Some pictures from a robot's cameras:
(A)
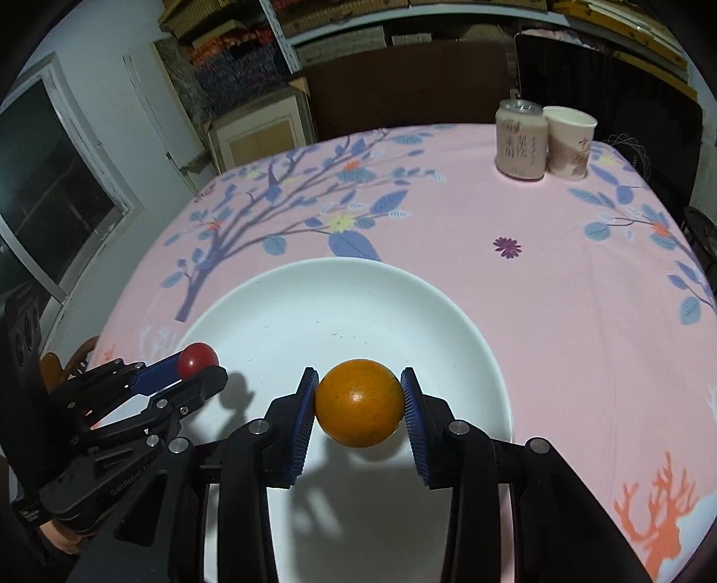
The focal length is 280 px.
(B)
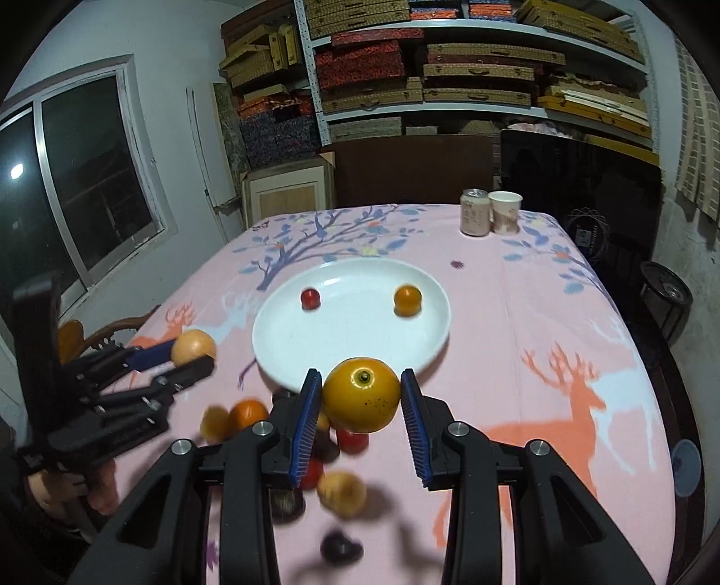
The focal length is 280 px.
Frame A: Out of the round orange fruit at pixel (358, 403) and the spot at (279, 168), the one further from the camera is the spot at (279, 168).
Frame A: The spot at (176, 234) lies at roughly 417 mm from the camera.
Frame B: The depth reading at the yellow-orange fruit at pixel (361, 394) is 103 mm.
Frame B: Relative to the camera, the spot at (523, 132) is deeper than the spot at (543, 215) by 332 mm.
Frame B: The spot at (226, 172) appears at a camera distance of 1460 mm.
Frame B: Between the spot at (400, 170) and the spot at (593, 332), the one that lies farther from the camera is the spot at (400, 170).
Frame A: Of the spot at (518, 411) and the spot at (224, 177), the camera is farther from the spot at (224, 177).
